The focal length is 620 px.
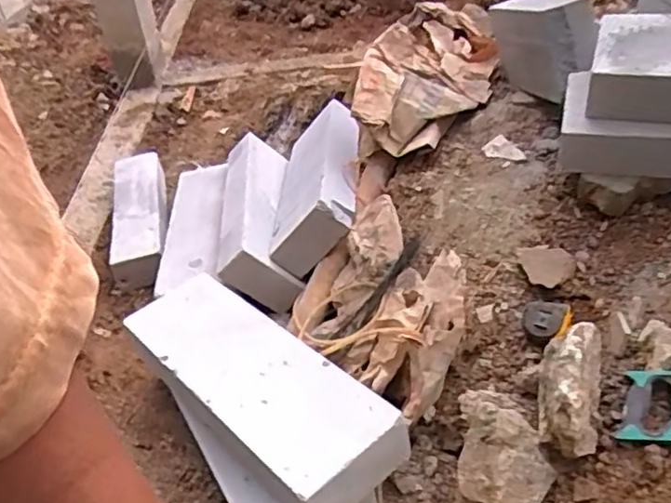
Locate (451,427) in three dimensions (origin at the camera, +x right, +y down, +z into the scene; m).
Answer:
(0.203, 0.308, 1.084)

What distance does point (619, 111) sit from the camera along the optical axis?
47.00 inches

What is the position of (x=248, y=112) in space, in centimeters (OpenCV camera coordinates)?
(-37.7, -60.3, 269.0)

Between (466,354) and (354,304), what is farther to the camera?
(354,304)

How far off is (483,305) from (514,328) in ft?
0.269

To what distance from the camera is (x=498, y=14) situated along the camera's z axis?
1655 mm

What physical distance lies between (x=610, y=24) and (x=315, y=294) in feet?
2.775

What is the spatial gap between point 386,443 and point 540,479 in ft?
0.787

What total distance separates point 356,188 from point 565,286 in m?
0.603

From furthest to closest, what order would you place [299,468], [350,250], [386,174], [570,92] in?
[386,174]
[350,250]
[570,92]
[299,468]

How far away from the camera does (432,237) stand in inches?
55.69

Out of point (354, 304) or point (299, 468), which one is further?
point (354, 304)

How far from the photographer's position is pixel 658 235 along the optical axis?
4.002ft

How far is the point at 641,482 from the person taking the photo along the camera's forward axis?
0.949 m

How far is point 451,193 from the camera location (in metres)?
1.458

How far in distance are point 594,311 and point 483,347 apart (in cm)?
21.9

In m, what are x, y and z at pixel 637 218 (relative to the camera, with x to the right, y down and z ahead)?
(0.614, -0.068, 1.264)

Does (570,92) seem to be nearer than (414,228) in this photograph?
Yes

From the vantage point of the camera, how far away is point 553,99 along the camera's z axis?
1.485 m

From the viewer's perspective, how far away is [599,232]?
1.282 m

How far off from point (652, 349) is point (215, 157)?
178.4 cm

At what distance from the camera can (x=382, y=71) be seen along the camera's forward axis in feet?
5.417

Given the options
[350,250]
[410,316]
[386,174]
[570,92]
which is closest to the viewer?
[410,316]
